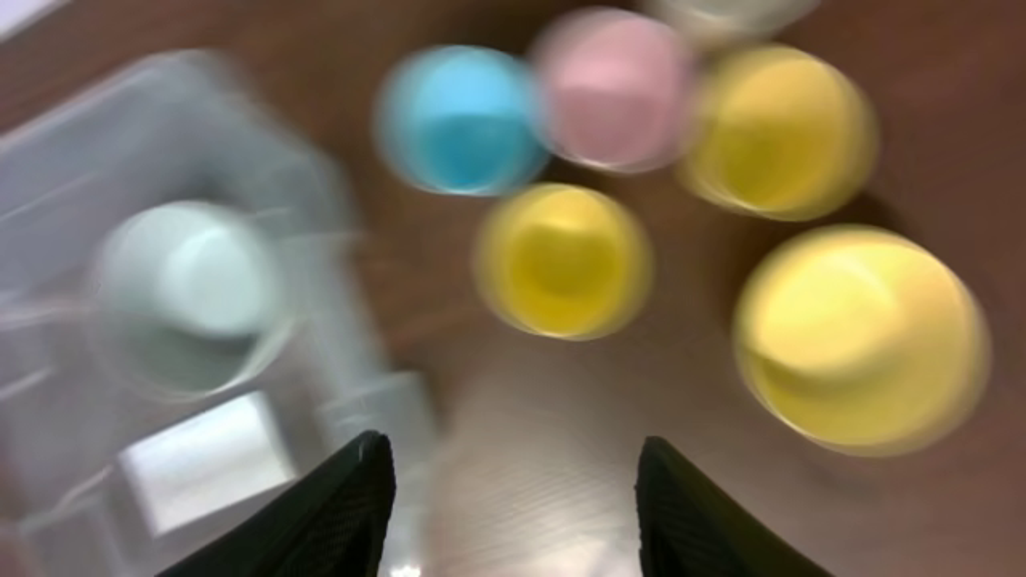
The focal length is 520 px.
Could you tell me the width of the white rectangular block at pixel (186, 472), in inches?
2.8 inches
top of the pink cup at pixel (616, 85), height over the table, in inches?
3.3 inches
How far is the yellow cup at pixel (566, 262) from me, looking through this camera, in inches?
11.0 inches
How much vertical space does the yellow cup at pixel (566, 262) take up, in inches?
3.2 inches
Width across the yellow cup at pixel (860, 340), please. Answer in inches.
6.1 inches
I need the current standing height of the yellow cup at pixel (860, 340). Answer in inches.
1.6 inches
